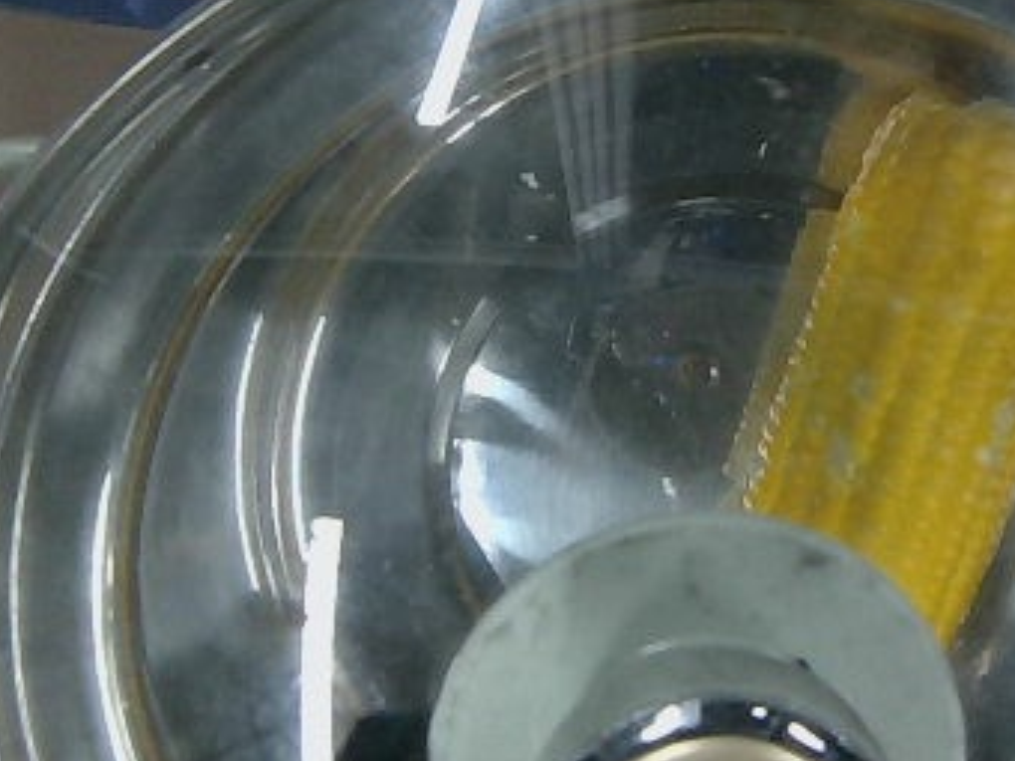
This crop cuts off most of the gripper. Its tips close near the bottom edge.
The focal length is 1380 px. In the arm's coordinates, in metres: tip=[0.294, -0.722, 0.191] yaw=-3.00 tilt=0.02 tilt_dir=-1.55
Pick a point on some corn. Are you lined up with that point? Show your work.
Corn: at (956, 267)
Going straight down, the gripper lands at: (807, 753)
Gap right in the image ≈ 0.034 m
Gap up in the image ≈ 0.049 m
Image right, in the arm's axes = (cos(yaw), sin(yaw)) = (cos(-3.00), sin(-3.00)) = (-0.990, -0.141)
Image up, in the arm's axes = (-sin(yaw), cos(yaw)) = (0.141, -0.990)
Move = gap right * image right + gap up * image up = 0.034 * (-0.990, -0.141) + 0.049 * (0.141, -0.990) = (-0.027, -0.053) m
Target = tip + move = (0.294, -0.722) + (-0.027, -0.053) = (0.267, -0.775) m
Distance to move = sqrt((-0.027)^2 + (-0.053)^2) = 0.059 m
Lined up (within 0.02 m)? 0.059 >= 0.02, so no
